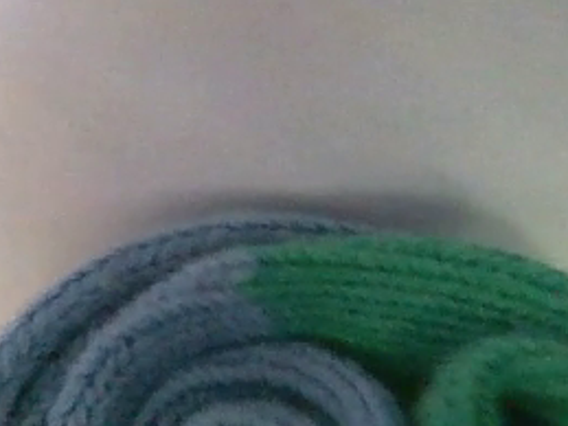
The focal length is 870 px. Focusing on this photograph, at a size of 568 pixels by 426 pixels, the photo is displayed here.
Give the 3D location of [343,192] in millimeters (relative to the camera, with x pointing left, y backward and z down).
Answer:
(-4, -66, -2)

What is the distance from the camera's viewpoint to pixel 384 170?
0.212 ft

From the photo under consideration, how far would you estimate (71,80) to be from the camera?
0.062 metres

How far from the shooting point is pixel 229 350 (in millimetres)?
70

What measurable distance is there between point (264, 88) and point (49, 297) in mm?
26

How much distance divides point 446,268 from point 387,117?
0.046 feet

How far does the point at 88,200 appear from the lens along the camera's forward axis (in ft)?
0.229

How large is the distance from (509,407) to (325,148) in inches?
1.01

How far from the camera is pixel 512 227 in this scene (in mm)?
67

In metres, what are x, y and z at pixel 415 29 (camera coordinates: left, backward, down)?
(-0.008, -0.057, -0.012)

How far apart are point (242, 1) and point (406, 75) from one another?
0.48 inches

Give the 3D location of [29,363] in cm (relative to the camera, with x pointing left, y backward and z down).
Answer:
(2.1, -6.9, 1.2)

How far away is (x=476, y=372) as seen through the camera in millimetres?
67

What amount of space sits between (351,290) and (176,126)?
0.75 inches

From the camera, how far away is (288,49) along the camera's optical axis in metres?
0.058

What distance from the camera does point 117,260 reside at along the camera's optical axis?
7.1cm

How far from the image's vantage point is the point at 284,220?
69 mm
